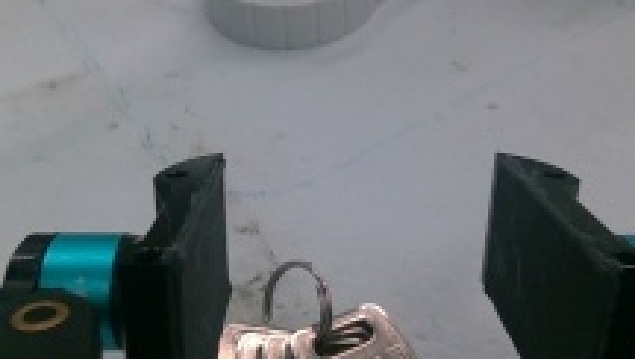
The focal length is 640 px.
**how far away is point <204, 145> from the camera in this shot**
17.7 cm.

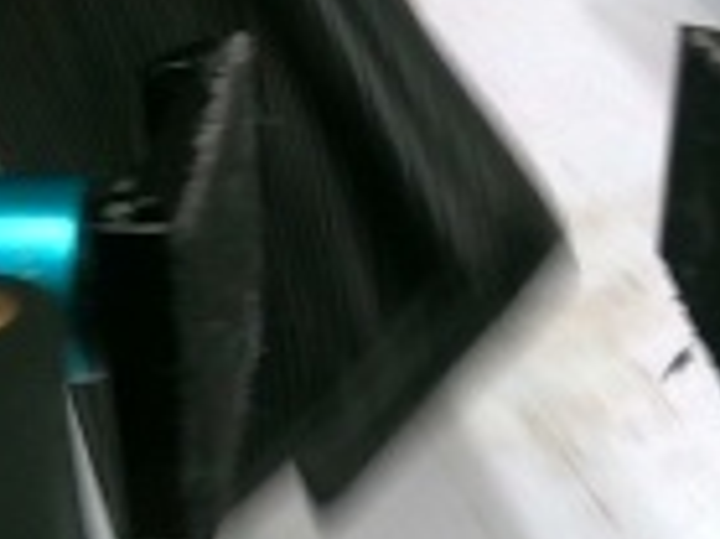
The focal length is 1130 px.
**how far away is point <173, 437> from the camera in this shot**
7.8 cm.

